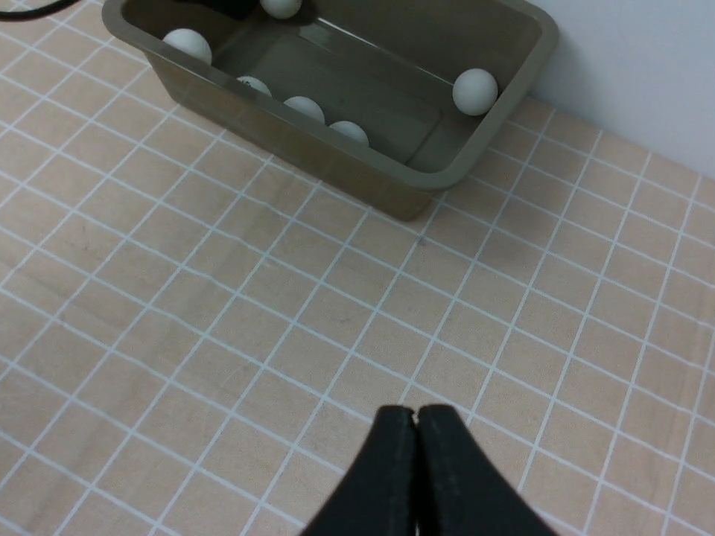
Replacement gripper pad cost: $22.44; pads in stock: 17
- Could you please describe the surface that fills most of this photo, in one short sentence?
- It is a beige or light brown tiled surface with pale grid lines.
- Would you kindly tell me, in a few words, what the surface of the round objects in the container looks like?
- Plain white, with no clear markings
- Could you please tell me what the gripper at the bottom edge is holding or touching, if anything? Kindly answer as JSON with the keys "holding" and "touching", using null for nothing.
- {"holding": null, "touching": null}
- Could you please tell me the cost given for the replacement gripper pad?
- $22.44
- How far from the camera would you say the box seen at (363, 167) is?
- Estimated at 488 mm.
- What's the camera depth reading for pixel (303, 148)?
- Around 517 mm.
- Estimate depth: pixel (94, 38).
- Roughly 622 mm.
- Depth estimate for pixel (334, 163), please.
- I'd say 511 mm.
